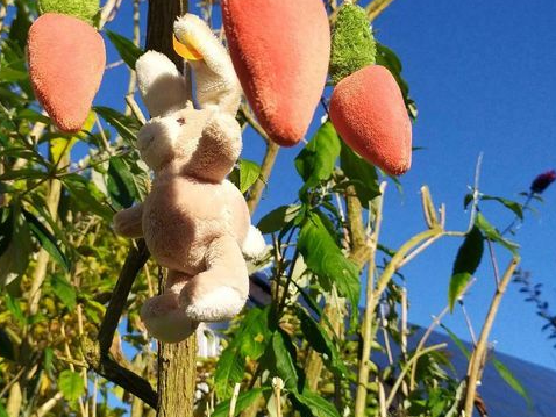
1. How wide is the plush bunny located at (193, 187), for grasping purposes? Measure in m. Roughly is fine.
0.09
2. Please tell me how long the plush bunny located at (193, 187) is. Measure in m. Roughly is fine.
0.23
